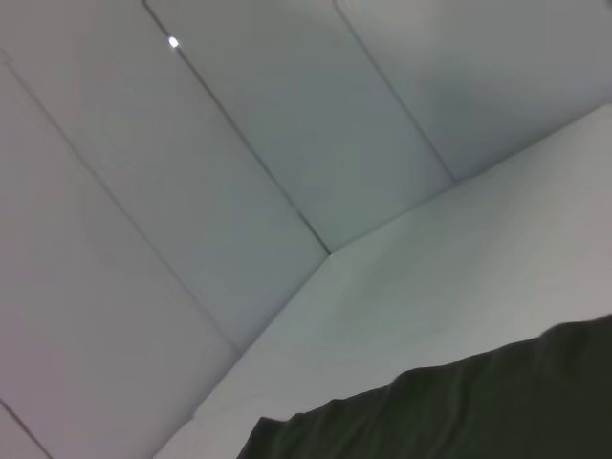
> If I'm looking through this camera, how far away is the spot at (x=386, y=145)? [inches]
The camera is 51.1in from the spot at (x=386, y=145).
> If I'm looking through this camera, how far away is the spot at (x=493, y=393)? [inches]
The camera is 19.1in from the spot at (x=493, y=393).
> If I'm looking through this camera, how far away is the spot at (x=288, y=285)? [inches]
The camera is 55.8in from the spot at (x=288, y=285).
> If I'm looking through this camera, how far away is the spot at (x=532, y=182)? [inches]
The camera is 36.7in from the spot at (x=532, y=182).
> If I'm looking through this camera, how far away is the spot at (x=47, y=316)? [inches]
The camera is 40.3in from the spot at (x=47, y=316).
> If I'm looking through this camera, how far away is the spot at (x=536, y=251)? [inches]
The camera is 27.2in from the spot at (x=536, y=251).
